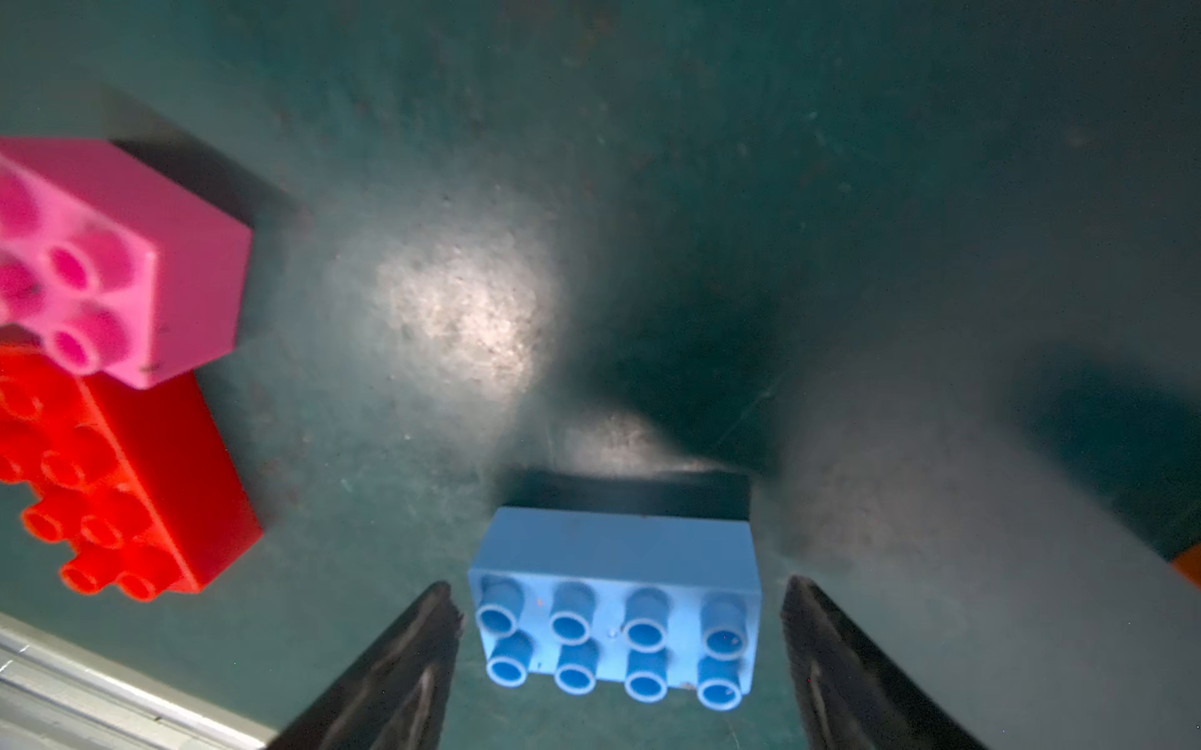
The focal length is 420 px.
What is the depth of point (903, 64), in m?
0.07
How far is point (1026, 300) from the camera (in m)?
0.08
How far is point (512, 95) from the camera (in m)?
0.08
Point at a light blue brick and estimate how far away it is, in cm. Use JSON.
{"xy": [618, 604], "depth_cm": 8.7}
